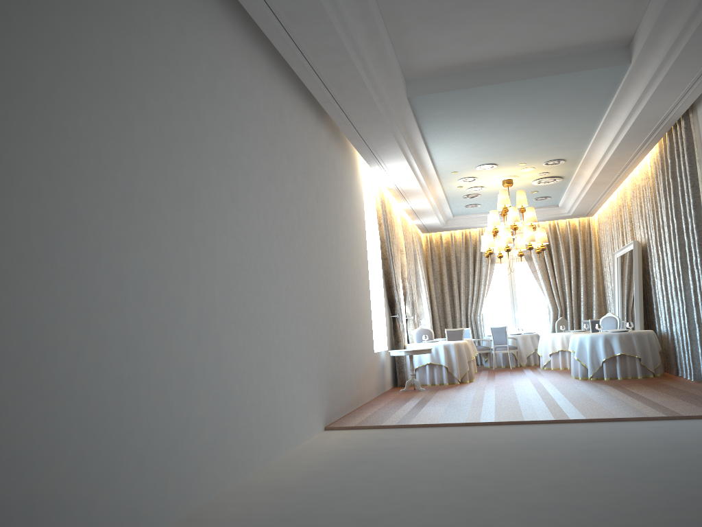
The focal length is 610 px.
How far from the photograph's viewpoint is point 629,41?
7718 millimetres

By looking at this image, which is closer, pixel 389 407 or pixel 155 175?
pixel 155 175

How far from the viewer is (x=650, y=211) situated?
11736 mm

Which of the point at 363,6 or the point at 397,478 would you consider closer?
the point at 397,478

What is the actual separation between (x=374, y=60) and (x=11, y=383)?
553 centimetres

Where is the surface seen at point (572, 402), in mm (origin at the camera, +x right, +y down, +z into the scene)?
(2997, 1882, 8241)

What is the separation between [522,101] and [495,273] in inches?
649

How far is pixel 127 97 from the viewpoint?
3.88 m

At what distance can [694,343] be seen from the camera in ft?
32.4

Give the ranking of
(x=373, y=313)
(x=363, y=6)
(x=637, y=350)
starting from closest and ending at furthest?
(x=363, y=6), (x=637, y=350), (x=373, y=313)

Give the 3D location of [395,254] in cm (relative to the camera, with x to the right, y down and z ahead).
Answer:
(97, -20, 1313)

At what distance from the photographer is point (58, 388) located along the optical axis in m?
3.04

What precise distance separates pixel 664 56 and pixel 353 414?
19.7 feet

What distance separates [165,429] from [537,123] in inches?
316

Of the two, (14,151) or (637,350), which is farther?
(637,350)

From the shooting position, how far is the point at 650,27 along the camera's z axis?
683cm

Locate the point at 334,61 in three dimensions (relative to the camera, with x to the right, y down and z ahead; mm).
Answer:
(-183, -2199, 6622)

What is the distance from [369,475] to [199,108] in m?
3.25

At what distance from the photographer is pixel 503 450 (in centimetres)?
554

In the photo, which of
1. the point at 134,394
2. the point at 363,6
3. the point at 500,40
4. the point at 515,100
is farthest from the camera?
the point at 515,100

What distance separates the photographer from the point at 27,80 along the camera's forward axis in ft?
9.91

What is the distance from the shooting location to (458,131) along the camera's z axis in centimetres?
1004

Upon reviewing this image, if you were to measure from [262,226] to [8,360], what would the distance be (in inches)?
135
